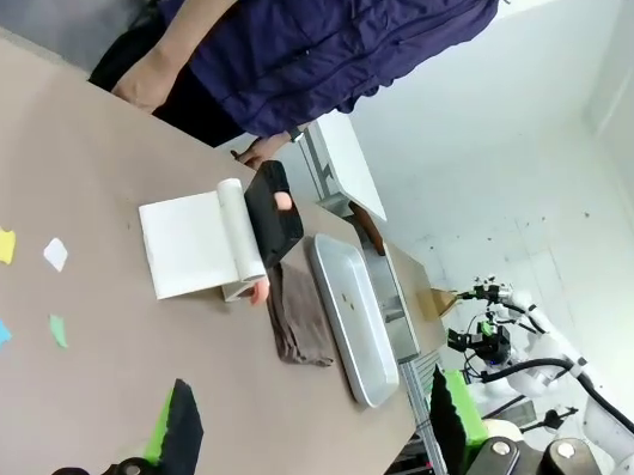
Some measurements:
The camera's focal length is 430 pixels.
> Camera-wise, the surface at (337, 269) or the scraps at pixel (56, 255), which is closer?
scraps at pixel (56, 255)
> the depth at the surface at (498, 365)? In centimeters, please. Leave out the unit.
98.7
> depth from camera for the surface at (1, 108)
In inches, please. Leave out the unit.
11.7
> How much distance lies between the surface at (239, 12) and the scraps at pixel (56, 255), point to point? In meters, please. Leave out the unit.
0.484
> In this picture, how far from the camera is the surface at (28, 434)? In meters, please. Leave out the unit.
0.226
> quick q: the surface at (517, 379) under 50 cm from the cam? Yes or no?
No
